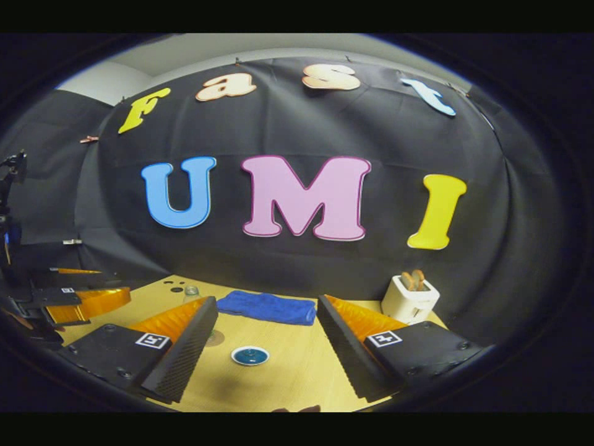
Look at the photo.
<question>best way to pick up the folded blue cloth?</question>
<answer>pinch a folded edge and lift</answer>
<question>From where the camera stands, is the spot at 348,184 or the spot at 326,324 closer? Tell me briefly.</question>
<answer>That would be the spot at 326,324.</answer>
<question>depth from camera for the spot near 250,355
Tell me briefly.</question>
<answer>It's roughly 33.8 cm from the lens.</answer>
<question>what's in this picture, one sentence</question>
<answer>A fisheye view of a gripper with two dark jaws over a wooden table holding a folded blue cloth, a small round dish and a white container, with colorful letters spelling "Fast UMI" on a black backdrop behind.</answer>
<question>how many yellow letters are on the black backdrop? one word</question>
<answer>Two</answer>
